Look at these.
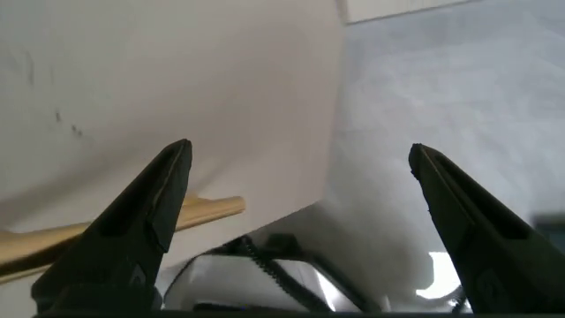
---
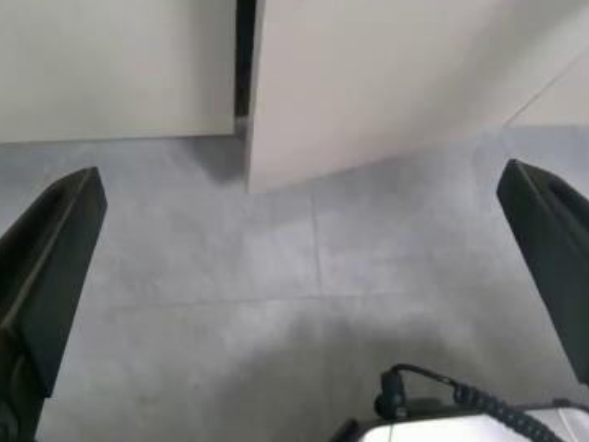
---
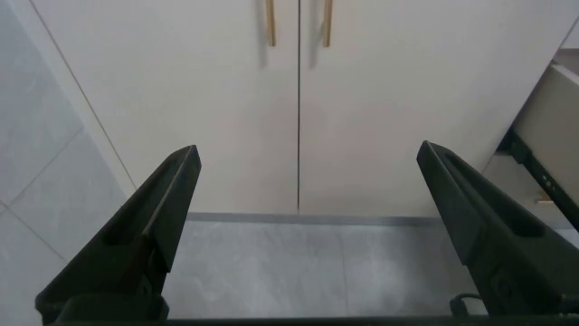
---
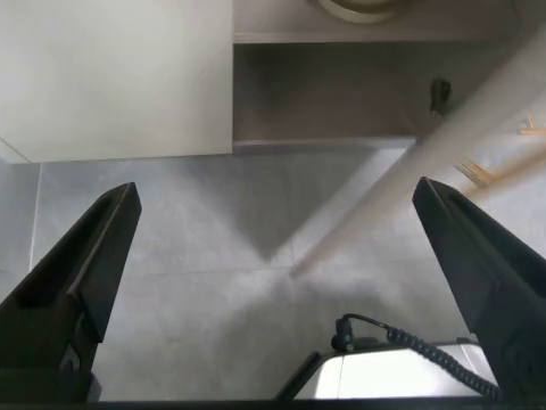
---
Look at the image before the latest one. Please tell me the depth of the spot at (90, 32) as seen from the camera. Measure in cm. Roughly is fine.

The camera is separated from the spot at (90, 32) by 45cm.

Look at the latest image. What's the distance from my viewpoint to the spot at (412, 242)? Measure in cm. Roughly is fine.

Looking through the camera, the spot at (412, 242) is about 83cm away.

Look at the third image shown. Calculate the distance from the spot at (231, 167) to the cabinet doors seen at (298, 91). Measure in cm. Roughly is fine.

The estimated distance from the cabinet doors seen at (298, 91) to the spot at (231, 167) is 23cm.

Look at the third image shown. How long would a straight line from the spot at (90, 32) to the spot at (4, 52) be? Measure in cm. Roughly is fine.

In the real scene, the spot at (90, 32) and the spot at (4, 52) are separated by 12cm, point to point.

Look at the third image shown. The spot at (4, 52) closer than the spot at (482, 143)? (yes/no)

Yes.

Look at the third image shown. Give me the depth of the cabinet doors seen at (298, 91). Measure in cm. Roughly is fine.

The picture puts the cabinet doors seen at (298, 91) at a depth of 50cm.

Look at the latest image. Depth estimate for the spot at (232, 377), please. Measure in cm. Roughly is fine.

Along the camera's viewing axis, the spot at (232, 377) is 72cm out.

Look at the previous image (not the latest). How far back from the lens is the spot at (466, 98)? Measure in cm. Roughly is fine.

The distance between the camera and the spot at (466, 98) comes out to 49cm.

